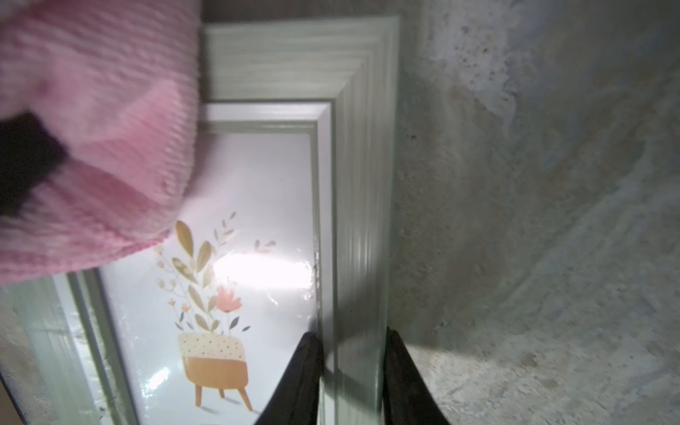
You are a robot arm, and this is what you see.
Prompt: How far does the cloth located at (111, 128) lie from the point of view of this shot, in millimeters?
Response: Approx. 58 millimeters.

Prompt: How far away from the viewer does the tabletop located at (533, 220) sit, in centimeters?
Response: Approx. 8.3 centimeters.

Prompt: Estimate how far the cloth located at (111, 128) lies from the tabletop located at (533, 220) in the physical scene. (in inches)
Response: Approx. 5.0 inches.

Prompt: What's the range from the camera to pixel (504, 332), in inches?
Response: Approx. 3.7 inches.

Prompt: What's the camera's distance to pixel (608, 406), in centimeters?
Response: Approx. 9.9 centimeters.

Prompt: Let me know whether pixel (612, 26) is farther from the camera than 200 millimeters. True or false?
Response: False.

